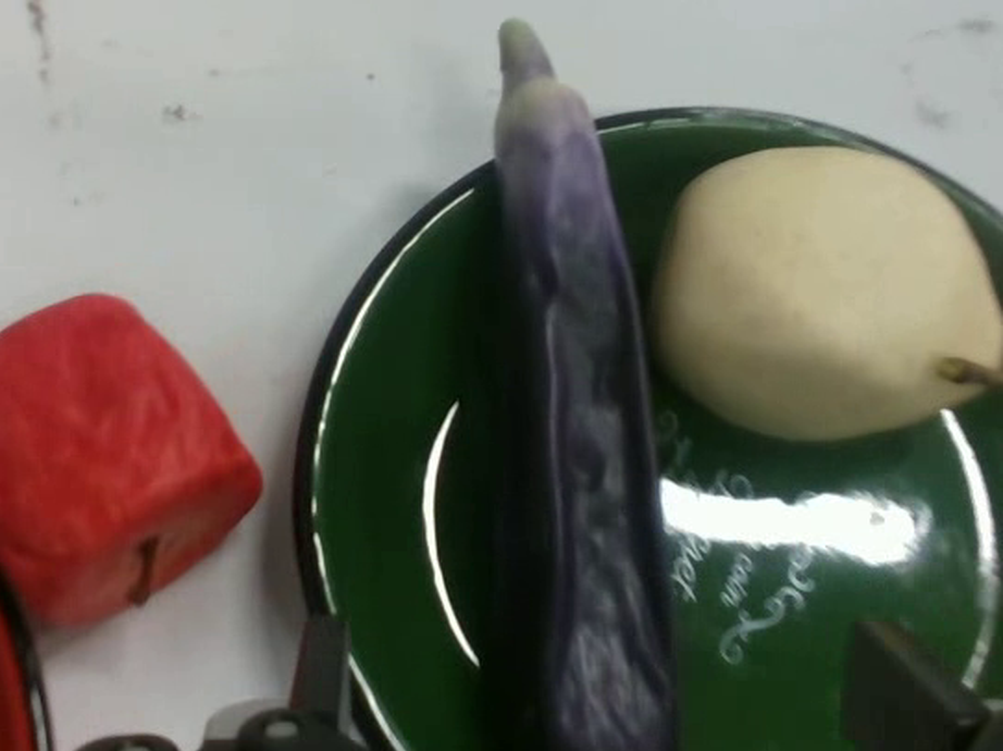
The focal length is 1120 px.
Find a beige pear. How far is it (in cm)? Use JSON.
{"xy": [824, 282], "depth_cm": 26.7}
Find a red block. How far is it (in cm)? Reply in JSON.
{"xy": [100, 470], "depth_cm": 24.6}
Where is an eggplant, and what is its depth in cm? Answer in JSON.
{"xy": [581, 661], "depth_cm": 25.1}
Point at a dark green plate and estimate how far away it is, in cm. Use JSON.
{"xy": [800, 541], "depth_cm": 30.3}
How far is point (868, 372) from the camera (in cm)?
26.8
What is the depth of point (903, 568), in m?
0.30
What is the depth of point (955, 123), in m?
0.36
